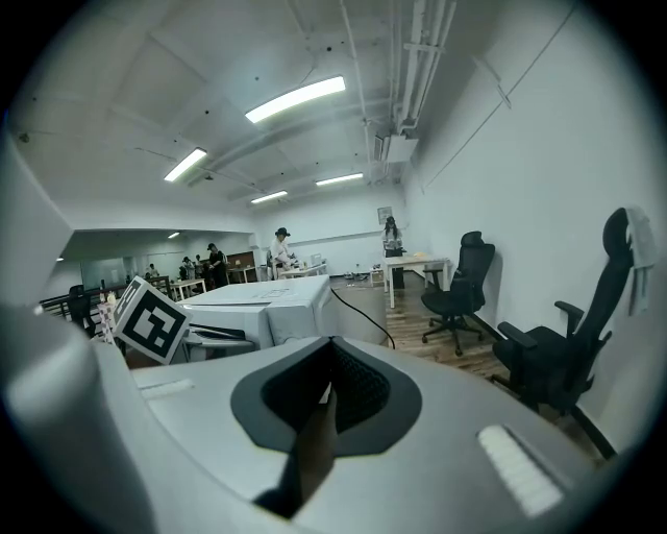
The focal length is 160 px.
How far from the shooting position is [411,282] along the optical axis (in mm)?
3654

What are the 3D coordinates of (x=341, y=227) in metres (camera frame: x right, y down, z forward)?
(0.236, -1.134, 5.131)

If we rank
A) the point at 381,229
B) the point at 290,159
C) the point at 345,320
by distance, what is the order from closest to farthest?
the point at 345,320, the point at 290,159, the point at 381,229

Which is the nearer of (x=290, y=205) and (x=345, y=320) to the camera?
(x=345, y=320)

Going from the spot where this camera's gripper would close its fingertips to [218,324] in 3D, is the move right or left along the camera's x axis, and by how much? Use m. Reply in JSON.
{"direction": "left", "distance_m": 0.232}

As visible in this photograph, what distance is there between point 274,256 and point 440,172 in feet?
10.19

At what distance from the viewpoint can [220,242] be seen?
20.631 feet

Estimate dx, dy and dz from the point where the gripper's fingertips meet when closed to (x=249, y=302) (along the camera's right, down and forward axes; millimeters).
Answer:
(-173, 34, 201)

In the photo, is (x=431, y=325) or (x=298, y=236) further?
(x=298, y=236)

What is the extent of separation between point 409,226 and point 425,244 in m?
1.44

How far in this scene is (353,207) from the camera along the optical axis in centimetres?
493.4

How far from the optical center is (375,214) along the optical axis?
4.84 meters

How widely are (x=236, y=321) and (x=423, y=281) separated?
13.304ft

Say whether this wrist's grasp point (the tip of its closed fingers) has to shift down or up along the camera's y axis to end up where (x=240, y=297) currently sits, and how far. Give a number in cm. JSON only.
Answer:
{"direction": "down", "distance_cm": 3.7}

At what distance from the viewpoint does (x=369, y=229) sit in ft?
16.28

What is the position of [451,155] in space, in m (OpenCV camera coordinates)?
(1.570, -1.420, 1.574)

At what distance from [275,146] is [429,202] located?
3.37 meters

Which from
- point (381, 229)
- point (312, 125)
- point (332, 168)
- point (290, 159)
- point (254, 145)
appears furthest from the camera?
point (381, 229)

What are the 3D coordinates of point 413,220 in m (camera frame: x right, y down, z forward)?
(2.149, -1.131, 3.954)

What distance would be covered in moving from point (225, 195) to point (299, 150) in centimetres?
325.1

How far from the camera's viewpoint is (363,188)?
477.3 cm

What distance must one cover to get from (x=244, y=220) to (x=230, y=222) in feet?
2.08

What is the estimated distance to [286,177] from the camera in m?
4.18

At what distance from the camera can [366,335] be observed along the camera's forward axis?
583 millimetres

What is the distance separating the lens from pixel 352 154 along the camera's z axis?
3.47 meters

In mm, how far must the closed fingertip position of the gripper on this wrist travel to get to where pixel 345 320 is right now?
670

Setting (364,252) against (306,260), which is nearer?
(306,260)
